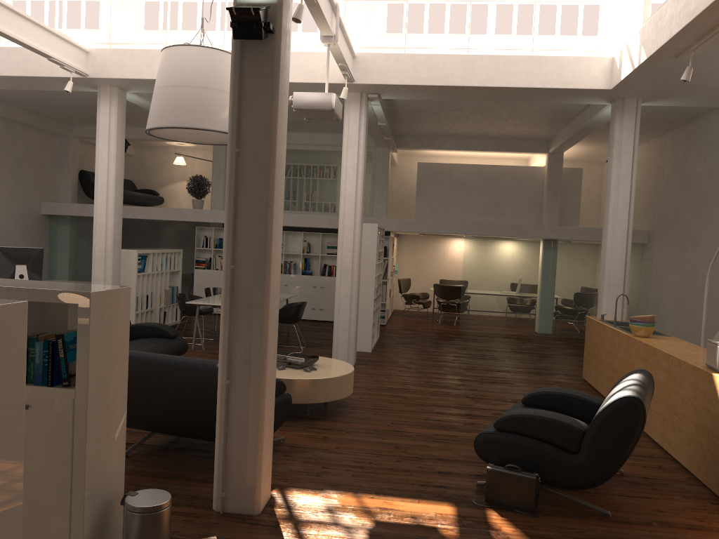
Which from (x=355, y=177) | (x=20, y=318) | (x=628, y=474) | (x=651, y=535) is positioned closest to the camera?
(x=20, y=318)

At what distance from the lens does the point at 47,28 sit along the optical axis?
32.2ft

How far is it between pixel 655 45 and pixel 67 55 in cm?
910

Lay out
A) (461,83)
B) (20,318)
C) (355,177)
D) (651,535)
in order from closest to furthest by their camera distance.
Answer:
(20,318)
(651,535)
(461,83)
(355,177)

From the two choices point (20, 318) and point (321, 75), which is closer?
point (20, 318)

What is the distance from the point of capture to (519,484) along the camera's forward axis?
5528 mm

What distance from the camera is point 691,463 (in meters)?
6.66

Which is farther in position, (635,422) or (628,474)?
(628,474)

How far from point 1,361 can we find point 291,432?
461 cm

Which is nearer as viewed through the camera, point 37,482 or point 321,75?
point 37,482

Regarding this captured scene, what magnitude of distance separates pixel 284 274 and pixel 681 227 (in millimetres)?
10084

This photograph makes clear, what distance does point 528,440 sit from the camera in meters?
5.73

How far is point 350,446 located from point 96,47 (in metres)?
9.59

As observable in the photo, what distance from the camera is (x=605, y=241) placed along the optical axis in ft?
36.1

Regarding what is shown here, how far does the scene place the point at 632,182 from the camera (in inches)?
425

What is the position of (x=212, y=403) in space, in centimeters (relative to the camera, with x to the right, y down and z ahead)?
(-137, 125, 581)

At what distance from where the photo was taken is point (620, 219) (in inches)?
424

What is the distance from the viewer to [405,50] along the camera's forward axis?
414 inches

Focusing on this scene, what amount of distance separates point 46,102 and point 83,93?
6.38 ft

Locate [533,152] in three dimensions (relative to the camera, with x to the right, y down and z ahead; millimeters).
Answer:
(4808, -3222, 17159)

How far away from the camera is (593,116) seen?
1236 cm

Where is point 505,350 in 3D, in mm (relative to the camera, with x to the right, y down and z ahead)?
(3338, 1849, 14199)

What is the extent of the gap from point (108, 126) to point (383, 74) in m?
5.34
